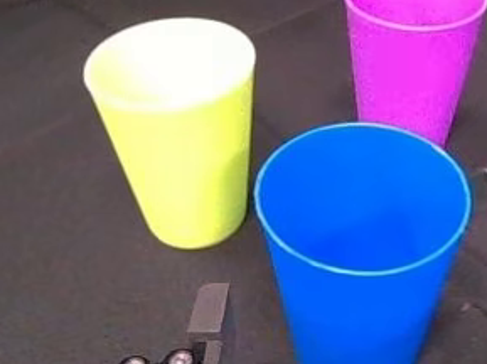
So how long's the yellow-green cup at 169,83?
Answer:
Approx. 9.2cm
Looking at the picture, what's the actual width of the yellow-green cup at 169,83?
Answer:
Approx. 5.3cm
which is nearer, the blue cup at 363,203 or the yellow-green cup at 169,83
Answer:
The blue cup
